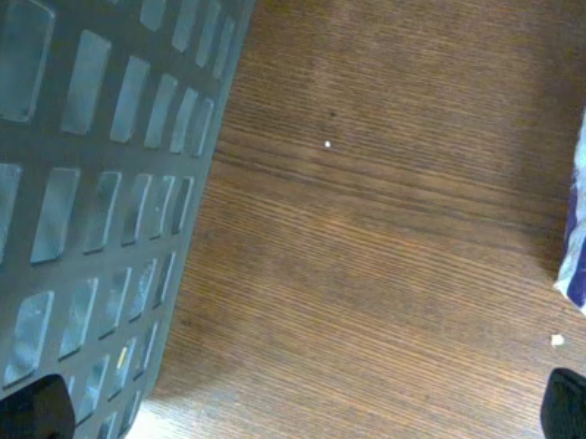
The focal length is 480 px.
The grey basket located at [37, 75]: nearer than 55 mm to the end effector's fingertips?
no
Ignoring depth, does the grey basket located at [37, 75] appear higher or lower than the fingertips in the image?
higher
